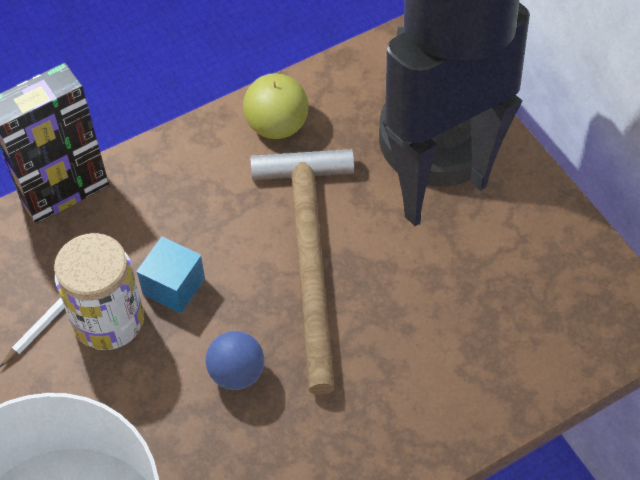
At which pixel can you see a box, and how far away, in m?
(50, 143), 1.185 m

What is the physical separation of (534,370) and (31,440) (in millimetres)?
486

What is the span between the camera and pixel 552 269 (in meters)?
1.23

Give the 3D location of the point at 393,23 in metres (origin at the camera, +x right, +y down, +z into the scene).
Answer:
(0.087, -0.257, 1.417)

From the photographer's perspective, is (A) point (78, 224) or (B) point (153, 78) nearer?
(A) point (78, 224)

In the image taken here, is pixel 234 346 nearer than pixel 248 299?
Yes

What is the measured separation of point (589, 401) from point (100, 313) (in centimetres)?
47.7

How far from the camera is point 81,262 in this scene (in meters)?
1.11

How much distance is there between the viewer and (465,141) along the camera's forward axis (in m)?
1.28

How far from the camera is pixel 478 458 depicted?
1.12 metres

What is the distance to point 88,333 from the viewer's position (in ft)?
3.79

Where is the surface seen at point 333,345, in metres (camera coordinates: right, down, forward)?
(0.013, 0.105, 1.188)

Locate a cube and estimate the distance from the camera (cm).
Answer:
(171, 274), 117.9 cm

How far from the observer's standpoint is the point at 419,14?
0.73 metres

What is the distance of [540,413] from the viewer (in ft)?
3.77

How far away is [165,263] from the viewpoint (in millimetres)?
1186

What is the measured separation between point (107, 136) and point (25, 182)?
0.94 m

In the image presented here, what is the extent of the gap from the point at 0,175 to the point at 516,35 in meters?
1.48

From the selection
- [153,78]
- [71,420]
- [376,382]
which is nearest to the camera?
[71,420]
